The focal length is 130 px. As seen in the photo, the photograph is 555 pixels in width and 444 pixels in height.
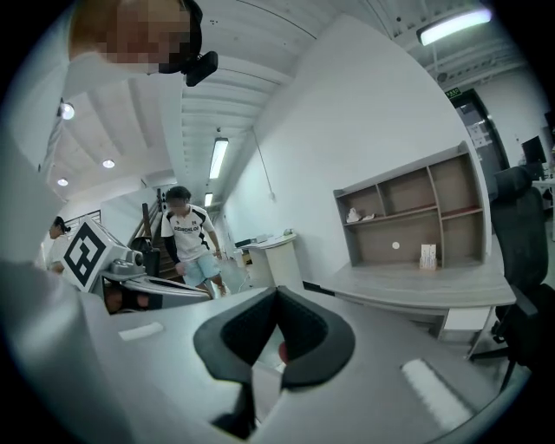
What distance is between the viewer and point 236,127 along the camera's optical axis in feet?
5.930

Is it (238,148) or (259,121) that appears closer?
(259,121)

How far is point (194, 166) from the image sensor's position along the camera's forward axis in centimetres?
238.5

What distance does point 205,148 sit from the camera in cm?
203.5

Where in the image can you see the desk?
(416, 282)

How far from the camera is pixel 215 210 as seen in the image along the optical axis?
4.773 m

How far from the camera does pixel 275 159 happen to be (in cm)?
160.4

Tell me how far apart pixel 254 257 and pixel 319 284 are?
0.899 metres

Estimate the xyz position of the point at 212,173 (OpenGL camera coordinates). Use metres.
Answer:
(-1.302, 0.959, -2.349)

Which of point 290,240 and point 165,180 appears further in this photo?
point 165,180

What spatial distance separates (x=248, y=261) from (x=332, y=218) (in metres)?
1.281

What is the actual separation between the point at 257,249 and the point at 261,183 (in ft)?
3.338

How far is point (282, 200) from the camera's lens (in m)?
1.668

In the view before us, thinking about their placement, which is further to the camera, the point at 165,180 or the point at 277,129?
the point at 165,180

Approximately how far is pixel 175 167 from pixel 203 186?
1.510 m

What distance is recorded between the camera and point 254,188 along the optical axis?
7.362 feet

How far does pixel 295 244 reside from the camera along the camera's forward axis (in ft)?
5.356

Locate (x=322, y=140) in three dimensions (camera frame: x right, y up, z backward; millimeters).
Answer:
(386, 713, -1009)
